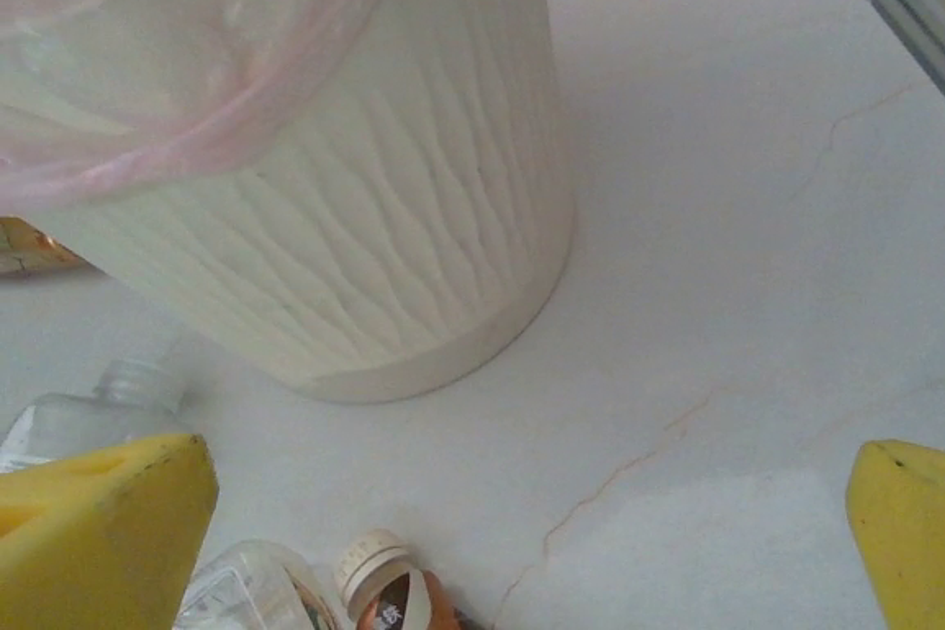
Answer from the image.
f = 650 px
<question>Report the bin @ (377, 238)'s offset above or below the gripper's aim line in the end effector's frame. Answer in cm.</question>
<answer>down: 3.1</answer>
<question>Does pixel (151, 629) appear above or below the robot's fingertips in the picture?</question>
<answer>below</answer>
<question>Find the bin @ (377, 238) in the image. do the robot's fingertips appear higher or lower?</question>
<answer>lower</answer>
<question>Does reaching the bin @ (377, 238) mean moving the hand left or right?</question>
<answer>left</answer>
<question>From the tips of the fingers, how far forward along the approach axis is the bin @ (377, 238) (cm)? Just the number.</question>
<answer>13.5</answer>
